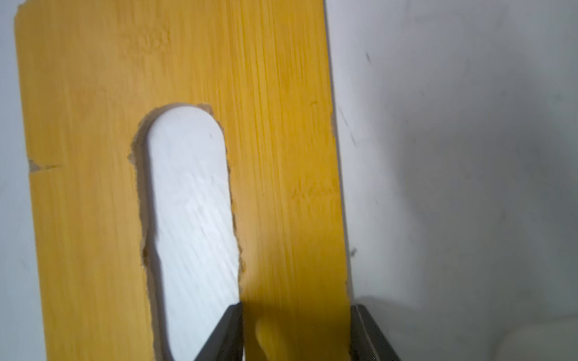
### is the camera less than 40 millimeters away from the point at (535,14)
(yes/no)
No.

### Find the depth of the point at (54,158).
That's 9.9 centimeters.

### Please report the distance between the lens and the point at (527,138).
Estimated at 8.9 centimeters.

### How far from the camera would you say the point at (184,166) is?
About 9.9 centimeters from the camera.

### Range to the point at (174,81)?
It's about 9.7 centimeters away.

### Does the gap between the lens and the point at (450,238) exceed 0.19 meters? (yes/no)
No.

